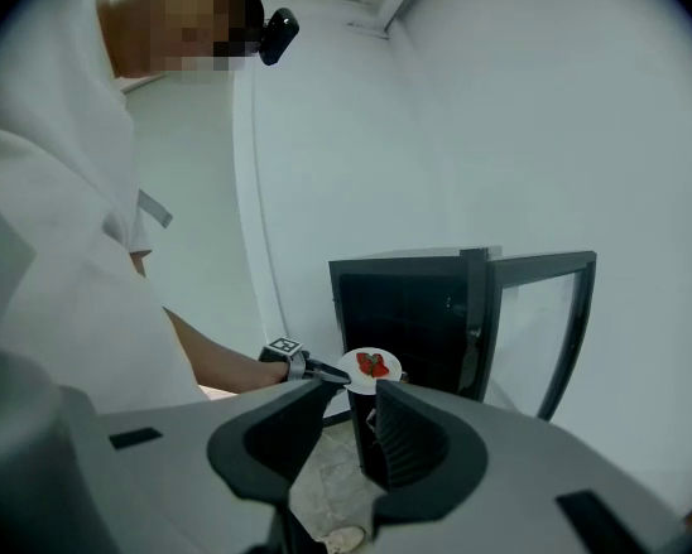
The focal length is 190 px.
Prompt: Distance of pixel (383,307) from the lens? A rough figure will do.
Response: About 0.54 meters.

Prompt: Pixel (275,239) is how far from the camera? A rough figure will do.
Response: About 0.80 meters.

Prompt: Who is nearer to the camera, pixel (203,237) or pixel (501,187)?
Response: Pixel (501,187).

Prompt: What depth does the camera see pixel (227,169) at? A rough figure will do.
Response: About 0.79 meters.

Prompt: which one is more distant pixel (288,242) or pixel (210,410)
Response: Pixel (288,242).

